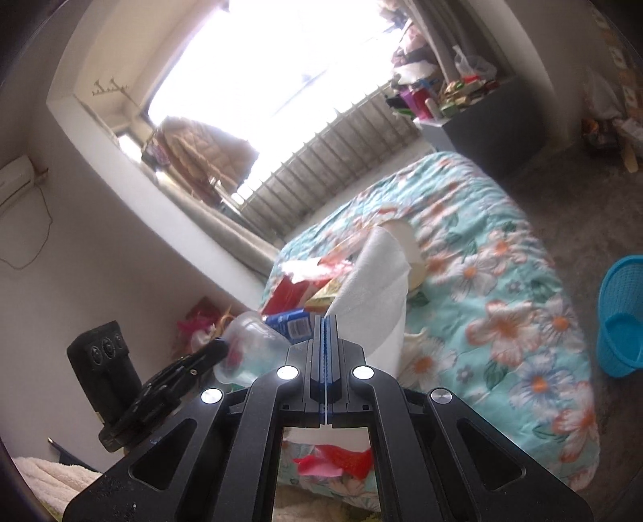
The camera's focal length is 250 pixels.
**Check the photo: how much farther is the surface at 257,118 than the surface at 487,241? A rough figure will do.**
6 feet

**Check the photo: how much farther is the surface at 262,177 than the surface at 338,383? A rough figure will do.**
8 feet

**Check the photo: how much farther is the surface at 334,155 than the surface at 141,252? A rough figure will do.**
3 feet

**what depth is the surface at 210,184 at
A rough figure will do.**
6 feet

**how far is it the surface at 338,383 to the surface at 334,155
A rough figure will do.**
8 feet

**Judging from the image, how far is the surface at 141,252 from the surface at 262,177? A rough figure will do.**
5 feet

